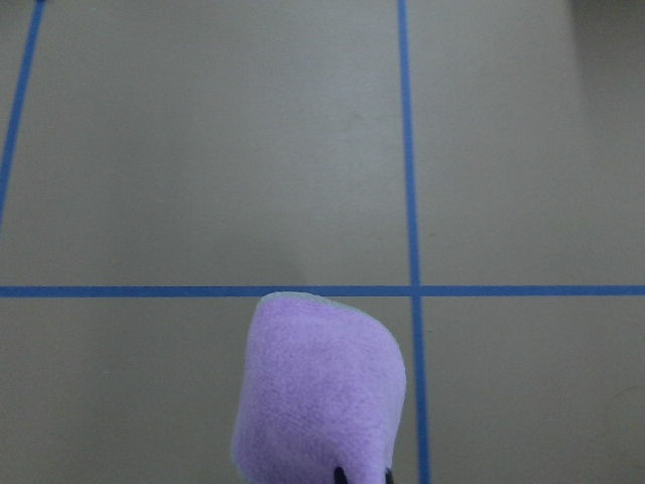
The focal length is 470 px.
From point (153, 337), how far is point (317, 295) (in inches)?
5.95

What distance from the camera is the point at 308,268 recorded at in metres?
0.444

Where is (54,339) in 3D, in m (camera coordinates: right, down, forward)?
(-0.235, 0.086, 0.407)

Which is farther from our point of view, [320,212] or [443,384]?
[320,212]

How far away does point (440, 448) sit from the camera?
0.410 m

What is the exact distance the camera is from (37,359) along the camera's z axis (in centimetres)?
40.1

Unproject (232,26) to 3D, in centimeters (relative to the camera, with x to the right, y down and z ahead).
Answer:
(-10.0, -23.4, 51.1)

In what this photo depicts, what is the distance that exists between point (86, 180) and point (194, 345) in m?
0.191

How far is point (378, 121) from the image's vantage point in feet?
1.619

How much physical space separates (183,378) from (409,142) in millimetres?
319

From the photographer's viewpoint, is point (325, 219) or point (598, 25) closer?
point (325, 219)

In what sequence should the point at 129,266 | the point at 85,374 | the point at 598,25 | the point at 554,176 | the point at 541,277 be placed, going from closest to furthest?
the point at 85,374, the point at 129,266, the point at 541,277, the point at 554,176, the point at 598,25

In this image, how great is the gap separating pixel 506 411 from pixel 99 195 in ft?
1.412

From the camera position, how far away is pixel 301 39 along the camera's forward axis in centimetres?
51.4

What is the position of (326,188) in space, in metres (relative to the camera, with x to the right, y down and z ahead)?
(0.002, -0.053, 0.468)

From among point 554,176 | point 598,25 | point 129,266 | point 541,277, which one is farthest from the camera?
point 598,25

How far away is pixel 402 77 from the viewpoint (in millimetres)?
512

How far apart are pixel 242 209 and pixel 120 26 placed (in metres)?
0.247

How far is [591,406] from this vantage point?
1.412 feet

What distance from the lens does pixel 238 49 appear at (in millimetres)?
503

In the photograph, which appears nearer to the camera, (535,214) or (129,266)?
(129,266)

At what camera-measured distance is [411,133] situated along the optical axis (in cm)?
49.3

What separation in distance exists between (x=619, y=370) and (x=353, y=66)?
0.407 meters
